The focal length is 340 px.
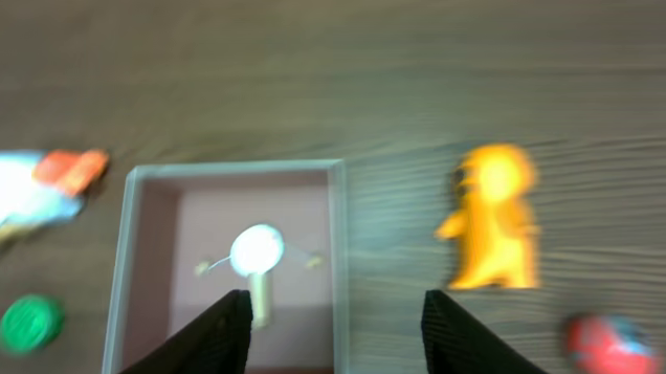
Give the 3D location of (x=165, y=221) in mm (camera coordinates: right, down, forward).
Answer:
(-178, 37, 360)

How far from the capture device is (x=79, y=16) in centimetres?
46.5

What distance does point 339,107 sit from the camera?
405 millimetres

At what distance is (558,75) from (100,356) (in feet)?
1.972

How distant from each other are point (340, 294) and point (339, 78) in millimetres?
252

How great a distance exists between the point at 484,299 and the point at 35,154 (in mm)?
557

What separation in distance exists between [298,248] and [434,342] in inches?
11.56

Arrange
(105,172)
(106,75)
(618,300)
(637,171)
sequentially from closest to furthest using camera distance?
(618,300), (637,171), (105,172), (106,75)

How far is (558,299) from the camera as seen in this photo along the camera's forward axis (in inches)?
13.42

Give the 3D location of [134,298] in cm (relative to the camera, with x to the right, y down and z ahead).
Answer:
(-17.8, 10.0, 30.2)

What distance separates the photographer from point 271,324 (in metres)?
0.354

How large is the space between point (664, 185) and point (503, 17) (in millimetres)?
257

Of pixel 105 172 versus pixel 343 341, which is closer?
pixel 343 341

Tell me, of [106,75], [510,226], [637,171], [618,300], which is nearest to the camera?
[510,226]

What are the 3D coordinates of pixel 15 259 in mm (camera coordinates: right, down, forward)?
(-372, 85, 392)

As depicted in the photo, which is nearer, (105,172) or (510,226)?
(510,226)

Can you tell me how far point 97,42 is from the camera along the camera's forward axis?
1.485ft

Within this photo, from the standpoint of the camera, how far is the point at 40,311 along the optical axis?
35.4 centimetres

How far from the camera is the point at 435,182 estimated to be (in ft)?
1.235

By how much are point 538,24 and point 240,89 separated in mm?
373

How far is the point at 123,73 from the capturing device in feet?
1.438

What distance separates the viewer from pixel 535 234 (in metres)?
0.356

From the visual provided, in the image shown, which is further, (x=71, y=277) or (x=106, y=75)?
(x=106, y=75)
